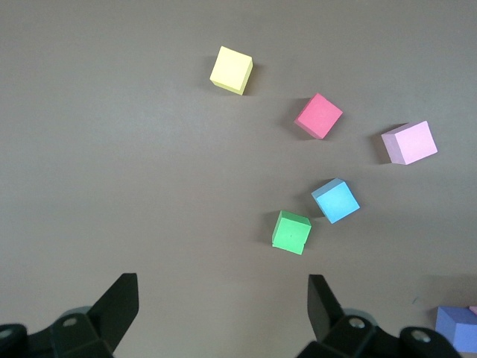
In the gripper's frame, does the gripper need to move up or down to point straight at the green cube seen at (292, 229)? Down.
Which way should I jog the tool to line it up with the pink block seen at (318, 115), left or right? Right.
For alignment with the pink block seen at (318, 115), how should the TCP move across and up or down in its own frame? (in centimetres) Right: 15.2 centimetres / up: 15.1 centimetres.
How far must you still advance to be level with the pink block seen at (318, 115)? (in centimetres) About 37.8 centimetres.
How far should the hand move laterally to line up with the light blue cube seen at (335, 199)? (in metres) Right: 0.189 metres.
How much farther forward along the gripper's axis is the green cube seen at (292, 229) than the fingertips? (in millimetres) About 390 millimetres.
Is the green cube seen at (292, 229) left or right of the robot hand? Right.
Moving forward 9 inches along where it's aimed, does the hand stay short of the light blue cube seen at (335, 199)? Yes.
